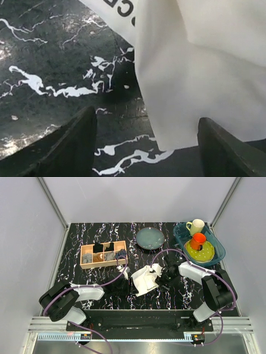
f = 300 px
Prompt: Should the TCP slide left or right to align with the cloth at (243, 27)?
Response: Confirmed: right.

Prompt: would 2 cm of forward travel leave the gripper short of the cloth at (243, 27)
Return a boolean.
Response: False

